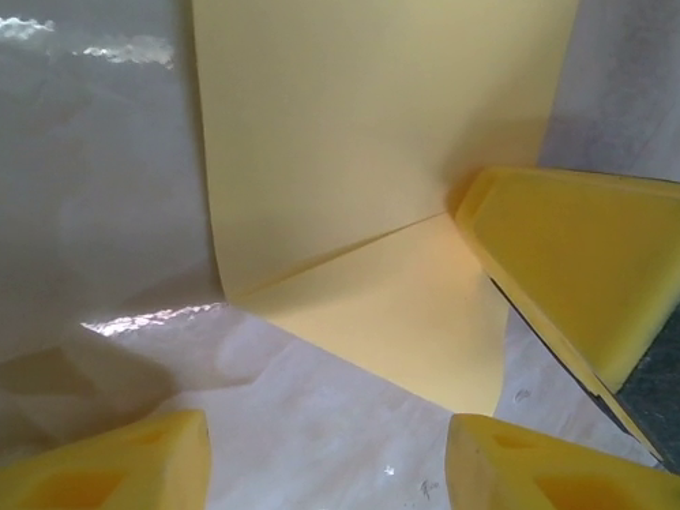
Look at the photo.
(1) From the jaws, how far left or right is the part-folded yellow paper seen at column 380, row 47 in centimetres?
Solution: 0.9 cm right.
(2) From the fingertips, how far forward (along the gripper axis) is the part-folded yellow paper in centimetres?
Solution: 3.1 cm ahead.
